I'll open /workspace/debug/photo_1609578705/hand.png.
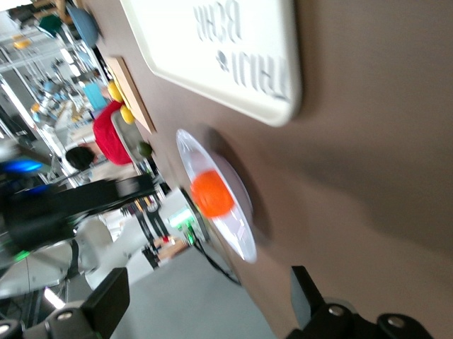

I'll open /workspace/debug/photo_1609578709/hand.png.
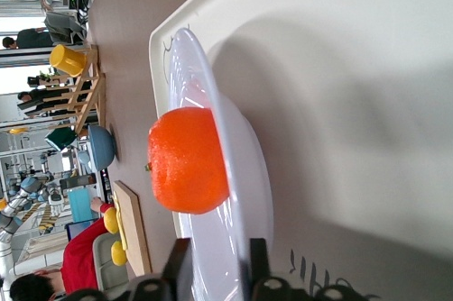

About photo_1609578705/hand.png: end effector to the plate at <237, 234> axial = 27.2 centimetres
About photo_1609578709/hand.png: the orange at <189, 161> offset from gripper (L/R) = left: 2.0 centimetres
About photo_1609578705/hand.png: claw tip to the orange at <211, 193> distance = 21.2 centimetres
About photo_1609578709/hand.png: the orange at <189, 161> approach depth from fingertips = 4.1 centimetres
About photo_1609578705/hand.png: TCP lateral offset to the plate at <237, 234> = right: 2.8 centimetres
